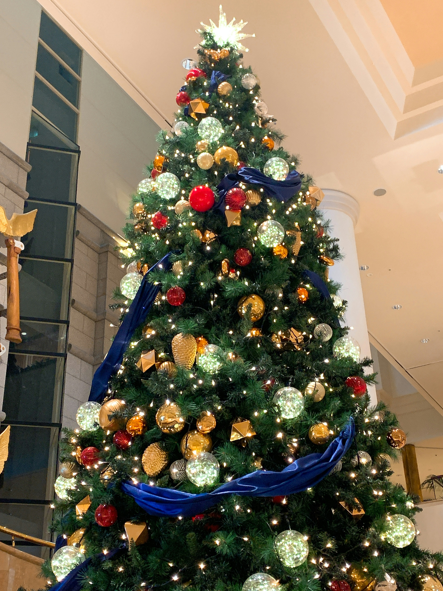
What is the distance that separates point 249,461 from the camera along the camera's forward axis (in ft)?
6.26

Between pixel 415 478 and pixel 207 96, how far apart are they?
15446 millimetres

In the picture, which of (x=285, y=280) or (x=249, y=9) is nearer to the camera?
(x=285, y=280)

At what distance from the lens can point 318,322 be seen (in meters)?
2.48

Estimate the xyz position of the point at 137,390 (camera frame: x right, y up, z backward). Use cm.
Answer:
(-35, -40, -231)

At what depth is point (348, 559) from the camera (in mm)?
1922

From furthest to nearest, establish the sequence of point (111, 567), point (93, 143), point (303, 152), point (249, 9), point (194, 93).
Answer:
point (93, 143) > point (303, 152) > point (249, 9) > point (194, 93) > point (111, 567)

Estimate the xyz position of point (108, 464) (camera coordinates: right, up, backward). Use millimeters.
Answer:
(-437, -655, -2141)

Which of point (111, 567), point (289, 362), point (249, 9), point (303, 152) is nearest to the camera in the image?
point (111, 567)

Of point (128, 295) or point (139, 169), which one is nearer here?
point (128, 295)

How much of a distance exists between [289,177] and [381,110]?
3.02 m

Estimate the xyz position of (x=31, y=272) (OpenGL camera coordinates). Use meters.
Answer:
(-2.34, 0.29, -6.77)

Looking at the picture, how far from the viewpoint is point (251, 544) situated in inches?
69.0

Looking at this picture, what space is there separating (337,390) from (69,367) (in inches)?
201

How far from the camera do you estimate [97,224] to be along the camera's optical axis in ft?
25.7

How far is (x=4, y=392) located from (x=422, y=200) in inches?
201

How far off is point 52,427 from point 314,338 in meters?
4.67

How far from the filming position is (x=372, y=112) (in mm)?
5139

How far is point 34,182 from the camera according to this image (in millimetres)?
7078

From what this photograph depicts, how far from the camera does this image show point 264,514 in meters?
1.86

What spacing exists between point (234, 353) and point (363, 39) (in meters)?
3.77

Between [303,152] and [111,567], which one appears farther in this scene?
[303,152]

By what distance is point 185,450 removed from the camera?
1.98m
